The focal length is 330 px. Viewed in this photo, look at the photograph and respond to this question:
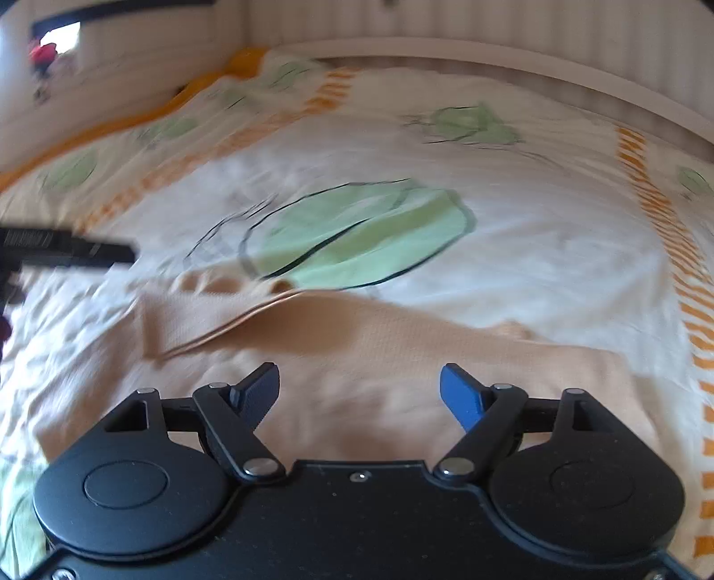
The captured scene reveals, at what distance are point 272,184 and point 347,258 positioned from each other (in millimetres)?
245

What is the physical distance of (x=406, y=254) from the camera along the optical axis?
0.302 m

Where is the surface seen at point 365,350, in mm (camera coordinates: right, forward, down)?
(3, 202, 36)

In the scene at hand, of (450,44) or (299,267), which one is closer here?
(299,267)

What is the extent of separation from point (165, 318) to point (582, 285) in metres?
0.355

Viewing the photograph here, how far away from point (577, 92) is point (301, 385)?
1.086 m

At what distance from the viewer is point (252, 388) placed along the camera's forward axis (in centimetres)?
10.5

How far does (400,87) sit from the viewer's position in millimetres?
802

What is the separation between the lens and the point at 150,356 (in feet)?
0.678

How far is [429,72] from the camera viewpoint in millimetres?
796

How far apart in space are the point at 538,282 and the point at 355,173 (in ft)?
1.082

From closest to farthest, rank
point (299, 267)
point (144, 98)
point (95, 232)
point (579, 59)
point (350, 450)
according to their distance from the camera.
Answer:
point (350, 450)
point (299, 267)
point (95, 232)
point (579, 59)
point (144, 98)

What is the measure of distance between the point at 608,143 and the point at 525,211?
0.573 m

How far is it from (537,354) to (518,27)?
1.028 meters

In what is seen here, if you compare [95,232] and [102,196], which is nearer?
[95,232]

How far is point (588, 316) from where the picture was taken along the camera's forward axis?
228mm

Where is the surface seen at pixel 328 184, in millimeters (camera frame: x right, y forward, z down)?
(-47, 461, -154)

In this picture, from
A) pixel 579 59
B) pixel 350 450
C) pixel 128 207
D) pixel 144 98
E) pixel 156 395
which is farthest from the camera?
pixel 144 98

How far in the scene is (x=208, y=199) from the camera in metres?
0.443

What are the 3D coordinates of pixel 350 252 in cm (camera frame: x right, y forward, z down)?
(-1.0, 31.2, -3.7)

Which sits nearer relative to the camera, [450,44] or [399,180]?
[399,180]

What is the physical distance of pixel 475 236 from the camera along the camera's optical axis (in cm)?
32.1

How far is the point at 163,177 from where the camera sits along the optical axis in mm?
532
